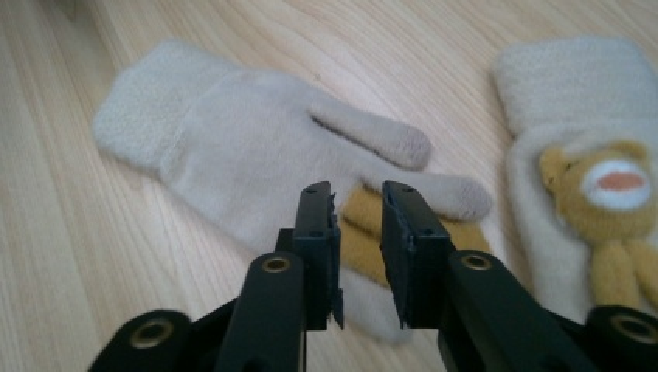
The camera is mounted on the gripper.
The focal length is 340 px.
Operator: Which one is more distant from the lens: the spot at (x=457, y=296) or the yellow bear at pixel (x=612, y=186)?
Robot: yellow bear at pixel (x=612, y=186)
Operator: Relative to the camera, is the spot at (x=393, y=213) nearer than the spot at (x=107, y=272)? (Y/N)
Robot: Y
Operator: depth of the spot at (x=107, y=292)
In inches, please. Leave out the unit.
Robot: 6.0
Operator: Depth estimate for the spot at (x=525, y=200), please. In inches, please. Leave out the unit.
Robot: 6.0
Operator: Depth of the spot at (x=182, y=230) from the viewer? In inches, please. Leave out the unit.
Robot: 6.4
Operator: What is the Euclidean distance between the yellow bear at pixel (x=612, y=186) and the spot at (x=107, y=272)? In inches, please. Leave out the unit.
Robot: 8.6
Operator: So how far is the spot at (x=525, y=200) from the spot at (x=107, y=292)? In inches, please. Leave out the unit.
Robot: 7.7
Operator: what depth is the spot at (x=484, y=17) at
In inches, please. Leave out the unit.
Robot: 8.1
